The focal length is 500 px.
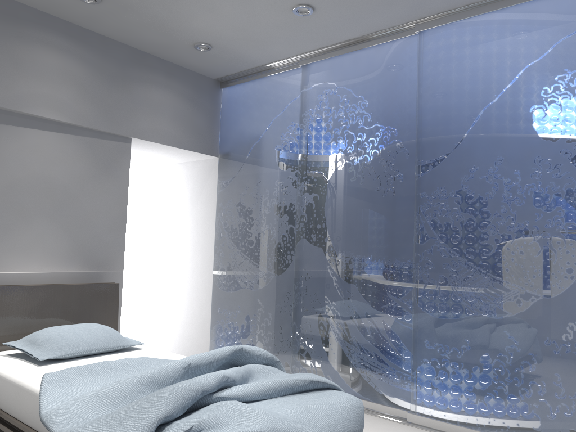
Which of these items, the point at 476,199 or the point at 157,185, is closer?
the point at 476,199

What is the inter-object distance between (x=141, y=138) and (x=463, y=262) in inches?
107

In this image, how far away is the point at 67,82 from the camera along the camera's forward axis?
368cm

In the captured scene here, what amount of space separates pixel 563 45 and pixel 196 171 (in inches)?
133

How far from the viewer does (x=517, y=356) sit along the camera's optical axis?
291cm

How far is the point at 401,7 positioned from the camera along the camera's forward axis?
3.30 meters

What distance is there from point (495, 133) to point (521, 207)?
1.60ft

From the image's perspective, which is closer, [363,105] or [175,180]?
[363,105]

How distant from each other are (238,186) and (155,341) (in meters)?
1.99

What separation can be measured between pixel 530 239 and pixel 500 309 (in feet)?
1.49

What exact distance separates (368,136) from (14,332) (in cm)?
276

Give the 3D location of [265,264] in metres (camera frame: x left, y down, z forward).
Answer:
(0.19, 0.42, 4.32)

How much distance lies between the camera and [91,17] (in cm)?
362

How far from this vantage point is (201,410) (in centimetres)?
187

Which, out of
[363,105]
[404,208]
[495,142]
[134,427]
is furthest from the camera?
[363,105]

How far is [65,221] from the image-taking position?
3.71 metres

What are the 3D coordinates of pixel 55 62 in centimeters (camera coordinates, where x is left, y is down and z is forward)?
(169, -111, 362)

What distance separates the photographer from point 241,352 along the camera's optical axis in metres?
2.64

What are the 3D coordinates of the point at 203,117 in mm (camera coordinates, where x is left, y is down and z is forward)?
(801, -929, 4722)

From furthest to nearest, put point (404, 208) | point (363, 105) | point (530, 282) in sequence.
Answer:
point (363, 105)
point (404, 208)
point (530, 282)

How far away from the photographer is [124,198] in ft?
13.4

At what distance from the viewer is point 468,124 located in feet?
10.5

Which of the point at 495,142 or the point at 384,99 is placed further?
the point at 384,99
